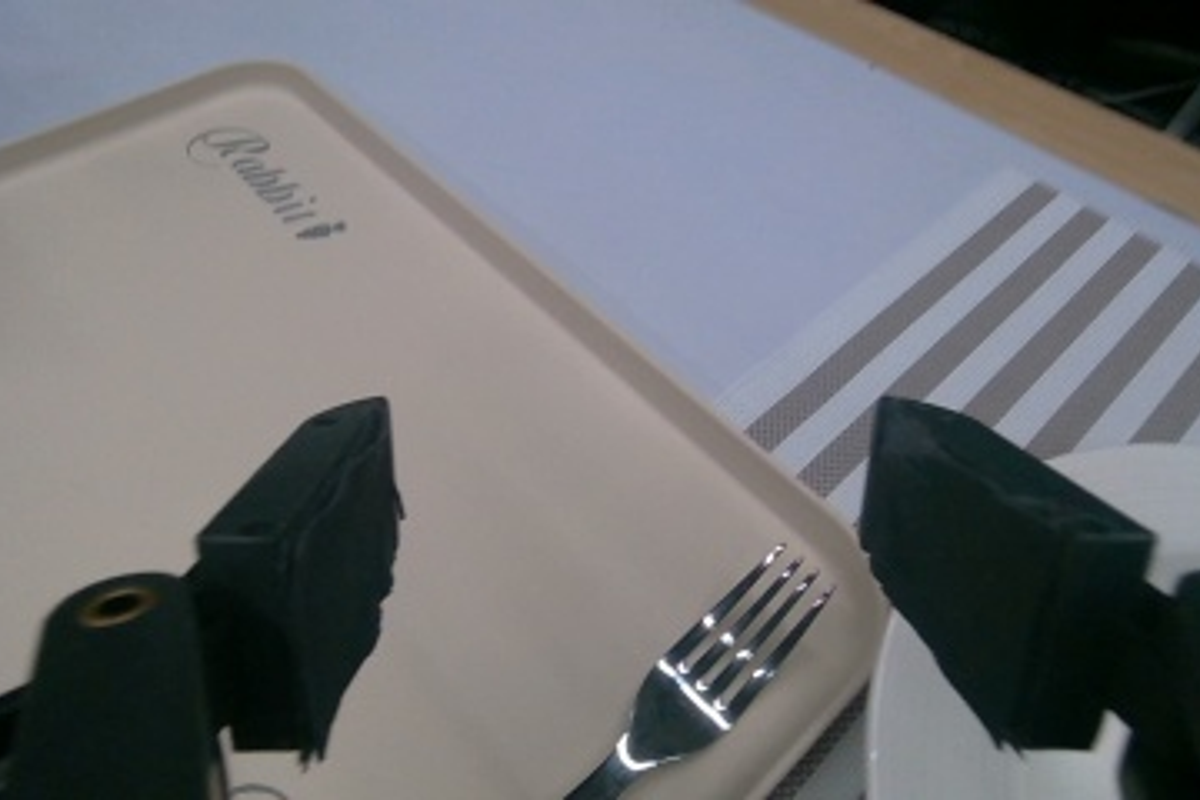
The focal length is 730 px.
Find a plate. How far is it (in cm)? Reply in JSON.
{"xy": [1191, 491], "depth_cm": 19.5}
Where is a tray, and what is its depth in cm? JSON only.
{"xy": [191, 271], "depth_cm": 28.2}
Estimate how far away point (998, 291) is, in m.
0.285
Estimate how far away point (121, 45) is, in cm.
38.2
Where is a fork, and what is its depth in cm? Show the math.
Pixel: (701, 688)
Edges: (660, 658), (734, 720)
Apparent span = √((734 - 660)² + (720 - 658)²) = 97 px
Actual span ≈ 2.4 cm
Distance from the camera = focal length · actual span / apparent span = 730 · 2.4 / 97 = 18.1 cm
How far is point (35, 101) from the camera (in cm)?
35.0
